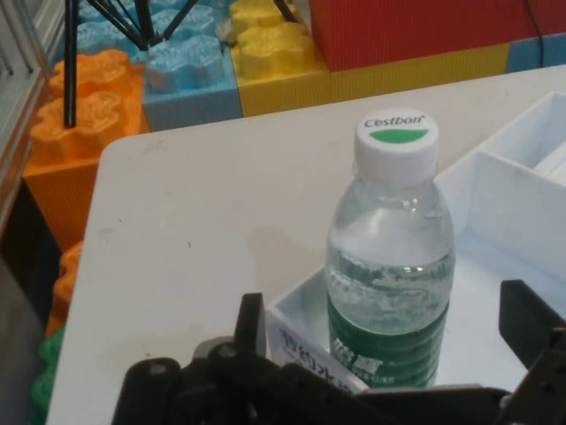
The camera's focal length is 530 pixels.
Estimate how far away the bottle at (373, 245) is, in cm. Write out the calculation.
Physical size ≈ 5.4 cm
Endpoints: (328, 241), (453, 254)
Size in pixels = sqrt((453 - 328)^2 + (254 - 241)^2) = 126 px
Depth = focal length * physical size / size in pixels = 530 * 5.4 / 126 = 22.7 cm
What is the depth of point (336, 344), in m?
0.269
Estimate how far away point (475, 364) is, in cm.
32.7
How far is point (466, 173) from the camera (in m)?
0.368
